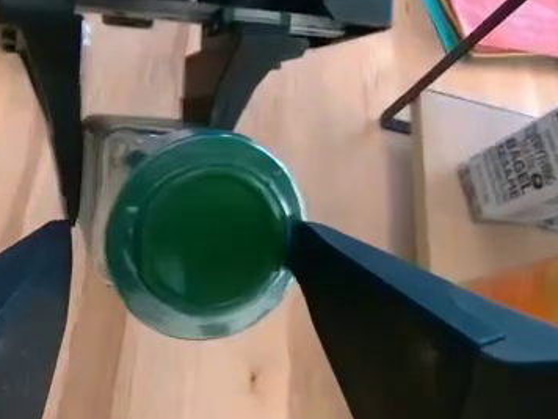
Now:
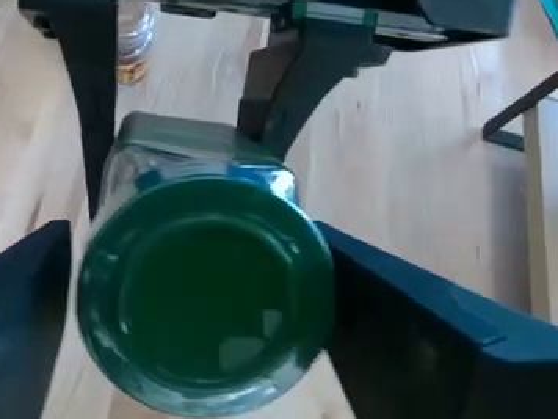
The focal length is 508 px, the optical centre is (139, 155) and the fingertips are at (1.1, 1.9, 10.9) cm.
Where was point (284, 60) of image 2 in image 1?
[223, 57]
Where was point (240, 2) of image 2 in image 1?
[177, 11]
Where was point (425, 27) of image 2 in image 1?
[328, 25]
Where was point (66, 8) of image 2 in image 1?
[33, 20]
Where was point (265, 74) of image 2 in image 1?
[207, 71]
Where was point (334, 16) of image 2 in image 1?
[258, 19]
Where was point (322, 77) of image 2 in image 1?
[254, 70]
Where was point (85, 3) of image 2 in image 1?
[50, 16]
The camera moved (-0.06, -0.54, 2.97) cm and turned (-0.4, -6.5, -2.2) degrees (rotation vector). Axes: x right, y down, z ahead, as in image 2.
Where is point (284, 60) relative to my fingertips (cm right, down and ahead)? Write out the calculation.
Same point in image 1: (223, 57)
Lens distortion: small
Without the rotation = (223, 57) rotated by (0.4, 6.5, 2.2) degrees = (288, 55)
Shift in y = 55 - 60 = -5 px, too small to triangulate
Depth: about 16.2 cm
Right of the camera = (x - centre x) * depth / focal length = (284 - 139) * 16.2 / 508 = 4.6 cm
Down from the camera = (y - centre y) * depth / focal length = (60 - 155) * 16.2 / 508 = -3.0 cm
Offset = (right, down, depth) - fingertips = (4.6, -3.0, 16.2) - (1.1, 1.9, 10.9) = (3.5, -4.9, 5.3) cm
Between the fingers? no
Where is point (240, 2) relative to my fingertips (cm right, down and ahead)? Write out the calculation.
Same point in image 1: (177, 11)
Lens distortion: small
Without the rotation = (177, 11) rotated by (0.4, 6.5, 2.2) degrees = (242, 8)
Shift in y = 8 - 2 = 6 px, too small to triangulate
Depth: about 16.3 cm
Right of the camera = (x - centre x) * depth / focal length = (240 - 139) * 16.3 / 508 = 3.2 cm
Down from the camera = (y - centre y) * depth / focal length = (2 - 155) * 16.3 / 508 = -4.9 cm
Offset = (right, down, depth) - fingertips = (3.2, -4.9, 16.3) - (1.1, 1.9, 10.9) = (2.1, -6.8, 5.4) cm
Between the fingers? no
